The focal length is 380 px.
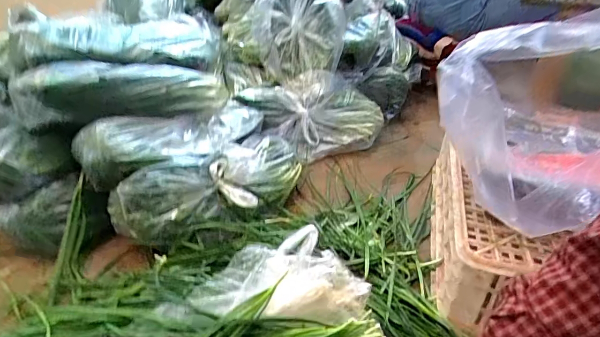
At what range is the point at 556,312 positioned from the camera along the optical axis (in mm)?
305

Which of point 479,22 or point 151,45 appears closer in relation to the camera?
point 151,45

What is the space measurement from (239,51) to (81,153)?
599 millimetres

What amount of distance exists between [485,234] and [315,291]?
305mm

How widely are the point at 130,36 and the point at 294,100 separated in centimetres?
46.1

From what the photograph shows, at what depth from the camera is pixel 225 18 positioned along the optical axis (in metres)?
1.301

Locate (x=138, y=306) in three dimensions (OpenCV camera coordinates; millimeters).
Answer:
(-259, 222, 612)

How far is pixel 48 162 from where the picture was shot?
772 millimetres

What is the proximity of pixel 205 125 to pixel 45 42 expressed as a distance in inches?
14.92

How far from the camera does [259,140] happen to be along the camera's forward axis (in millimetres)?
928

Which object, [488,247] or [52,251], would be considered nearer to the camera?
[488,247]

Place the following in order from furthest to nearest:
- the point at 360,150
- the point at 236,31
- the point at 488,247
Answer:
the point at 236,31
the point at 360,150
the point at 488,247

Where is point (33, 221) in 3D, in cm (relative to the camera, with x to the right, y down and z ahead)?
(-51.7, 10.2, 74.0)

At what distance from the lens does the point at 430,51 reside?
4.599 ft

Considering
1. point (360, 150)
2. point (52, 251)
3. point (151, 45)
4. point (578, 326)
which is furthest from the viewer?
point (360, 150)

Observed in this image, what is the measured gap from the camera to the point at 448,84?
507 millimetres

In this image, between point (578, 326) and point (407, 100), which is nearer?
point (578, 326)

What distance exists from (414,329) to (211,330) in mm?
337

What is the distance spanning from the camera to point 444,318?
65.1cm

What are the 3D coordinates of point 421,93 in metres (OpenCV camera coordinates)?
(0.465, -0.285, 1.456)

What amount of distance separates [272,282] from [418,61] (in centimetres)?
121.0

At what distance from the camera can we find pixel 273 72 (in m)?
1.227

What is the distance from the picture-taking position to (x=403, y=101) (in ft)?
4.377
